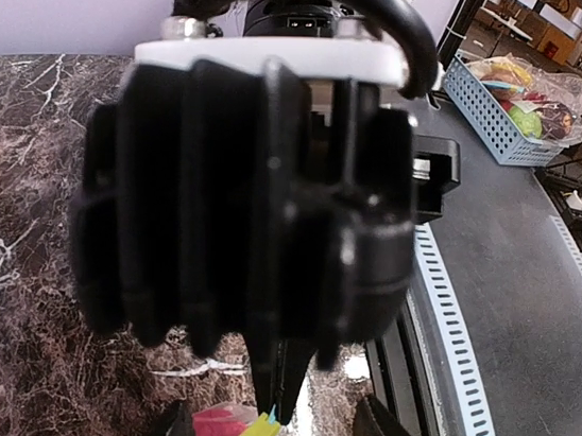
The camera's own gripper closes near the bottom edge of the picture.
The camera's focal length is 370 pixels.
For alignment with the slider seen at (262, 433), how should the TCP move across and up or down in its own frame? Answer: Left: 0.1 inches; down: 1.0 inches
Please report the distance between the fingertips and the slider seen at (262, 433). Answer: Around 1.0 inches
